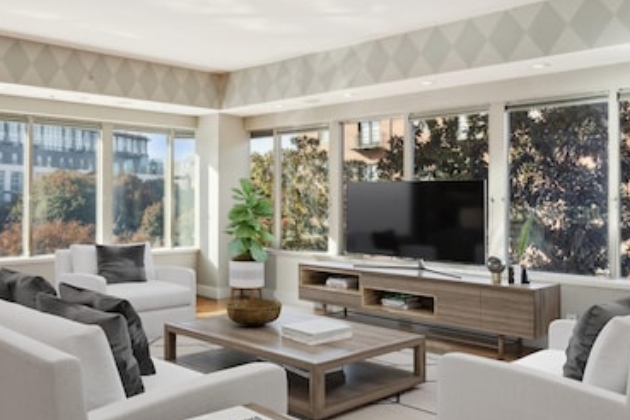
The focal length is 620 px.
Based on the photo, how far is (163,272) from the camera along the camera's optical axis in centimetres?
563

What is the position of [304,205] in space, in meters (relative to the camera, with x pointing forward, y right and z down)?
(7.22, -0.13, -0.05)

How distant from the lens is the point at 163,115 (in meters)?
7.24

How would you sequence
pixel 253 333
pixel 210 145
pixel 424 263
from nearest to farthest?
pixel 253 333
pixel 424 263
pixel 210 145

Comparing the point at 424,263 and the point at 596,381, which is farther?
the point at 424,263

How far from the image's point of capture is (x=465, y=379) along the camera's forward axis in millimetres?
2631

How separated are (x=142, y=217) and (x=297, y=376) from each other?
384 cm

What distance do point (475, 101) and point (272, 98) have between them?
2.04 m

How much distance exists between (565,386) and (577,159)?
3.34 meters

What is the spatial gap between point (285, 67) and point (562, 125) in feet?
8.69

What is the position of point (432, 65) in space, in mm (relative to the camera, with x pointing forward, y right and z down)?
(5289, 959, -1203)

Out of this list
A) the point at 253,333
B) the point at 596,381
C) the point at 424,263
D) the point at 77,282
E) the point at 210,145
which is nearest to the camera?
the point at 596,381

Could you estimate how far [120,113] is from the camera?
22.3 ft

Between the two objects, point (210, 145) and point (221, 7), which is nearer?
point (221, 7)

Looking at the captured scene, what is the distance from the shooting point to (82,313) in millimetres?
2415

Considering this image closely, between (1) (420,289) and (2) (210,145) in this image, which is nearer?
(1) (420,289)

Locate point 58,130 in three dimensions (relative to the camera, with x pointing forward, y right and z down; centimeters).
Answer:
(636, -277, -86)

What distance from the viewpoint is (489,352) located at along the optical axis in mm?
5242

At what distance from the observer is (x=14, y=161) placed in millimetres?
6004

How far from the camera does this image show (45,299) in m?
2.58

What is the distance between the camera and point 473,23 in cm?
504

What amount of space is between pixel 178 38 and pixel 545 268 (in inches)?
146

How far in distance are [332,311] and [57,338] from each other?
15.1 ft
